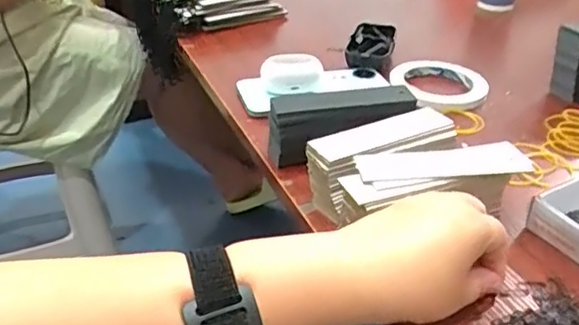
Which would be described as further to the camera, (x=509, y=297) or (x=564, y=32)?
(x=564, y=32)

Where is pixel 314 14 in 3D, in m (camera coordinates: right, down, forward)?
(0.045, -0.264, 1.014)

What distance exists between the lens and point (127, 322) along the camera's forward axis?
264mm

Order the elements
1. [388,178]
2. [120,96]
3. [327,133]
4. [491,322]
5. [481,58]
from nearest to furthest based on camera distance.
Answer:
[491,322] < [388,178] < [327,133] < [481,58] < [120,96]

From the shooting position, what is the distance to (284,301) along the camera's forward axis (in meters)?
0.289

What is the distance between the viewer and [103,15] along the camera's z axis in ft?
4.210

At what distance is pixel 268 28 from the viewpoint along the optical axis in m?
0.808

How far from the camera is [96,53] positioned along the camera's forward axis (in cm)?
109.7

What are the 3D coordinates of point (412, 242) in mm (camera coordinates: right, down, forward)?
(69, 45, 318)

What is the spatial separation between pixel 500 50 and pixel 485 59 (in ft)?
0.087

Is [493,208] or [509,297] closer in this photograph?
[509,297]

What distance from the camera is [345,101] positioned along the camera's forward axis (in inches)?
19.17

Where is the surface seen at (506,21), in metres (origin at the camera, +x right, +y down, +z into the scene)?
(0.353, -0.229, 0.924)

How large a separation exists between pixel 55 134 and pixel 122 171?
2.423 feet

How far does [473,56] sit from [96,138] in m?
0.730

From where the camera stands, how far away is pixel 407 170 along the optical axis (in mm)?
408

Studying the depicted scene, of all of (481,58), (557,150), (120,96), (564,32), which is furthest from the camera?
(120,96)

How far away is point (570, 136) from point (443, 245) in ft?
1.042

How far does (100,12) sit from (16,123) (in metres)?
0.365

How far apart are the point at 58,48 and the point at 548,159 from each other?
2.880 feet

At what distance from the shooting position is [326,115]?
0.478 metres

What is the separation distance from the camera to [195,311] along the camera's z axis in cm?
27.3

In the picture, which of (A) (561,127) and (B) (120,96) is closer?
(A) (561,127)
